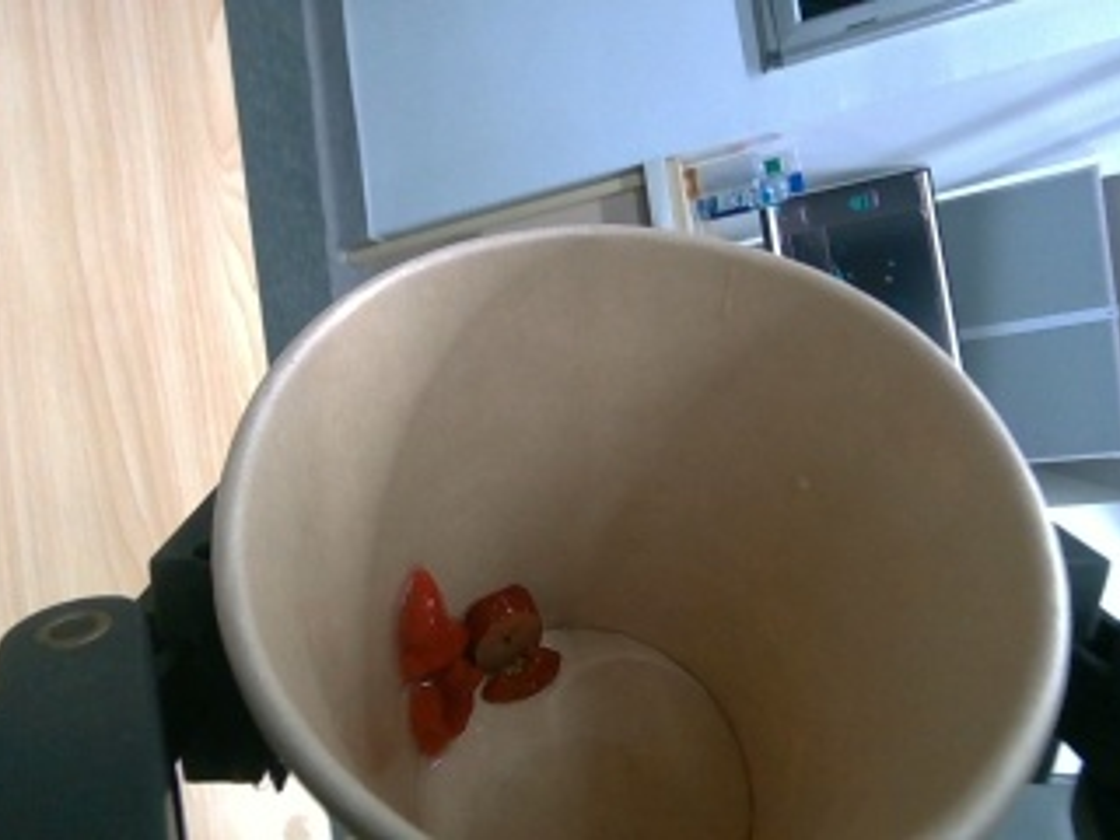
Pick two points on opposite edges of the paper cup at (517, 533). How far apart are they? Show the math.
Physical size ~ 7.5 cm
Endpoints: (215, 533), (1051, 533)
Apparent size = 1051 - 215 = 836 px
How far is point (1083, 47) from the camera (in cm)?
115.8
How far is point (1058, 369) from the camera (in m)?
1.81
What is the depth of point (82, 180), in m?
0.36
